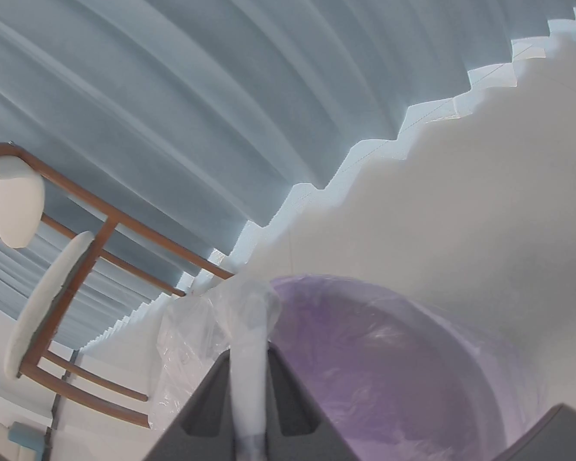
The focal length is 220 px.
[INFO] line length the surface at [55, 318] to the surface at [119, 205]: 38 cm.
[INFO] far object the surface at [103, 275] vs the surface at [218, 102]: The surface at [103, 275].
[INFO] foreground pick, the surface at [119, 205] vs the surface at [202, 332]: The surface at [202, 332].
[INFO] the surface at [291, 228] distance from viewpoint: 61 cm.
[INFO] distance from camera to the surface at [317, 154]: 54 cm.
[INFO] the surface at [55, 318] z-depth: 29 cm.
